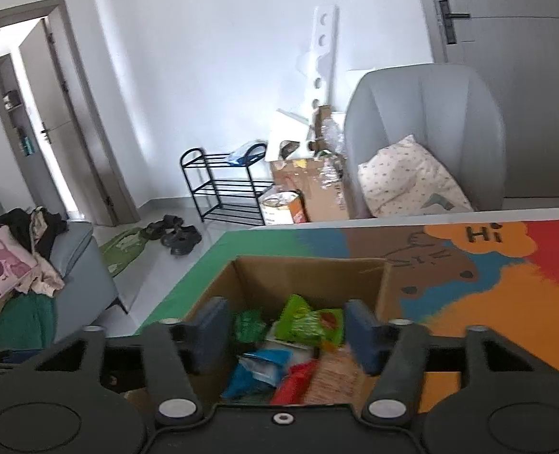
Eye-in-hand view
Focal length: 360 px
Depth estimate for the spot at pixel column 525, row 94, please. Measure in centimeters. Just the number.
145
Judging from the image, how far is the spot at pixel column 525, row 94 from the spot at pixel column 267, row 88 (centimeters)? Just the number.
148
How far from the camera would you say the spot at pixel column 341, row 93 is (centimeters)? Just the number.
183
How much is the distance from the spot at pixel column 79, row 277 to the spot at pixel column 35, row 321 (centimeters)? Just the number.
32
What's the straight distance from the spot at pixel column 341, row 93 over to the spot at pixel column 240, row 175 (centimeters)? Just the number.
87
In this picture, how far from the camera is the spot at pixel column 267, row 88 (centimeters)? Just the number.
204
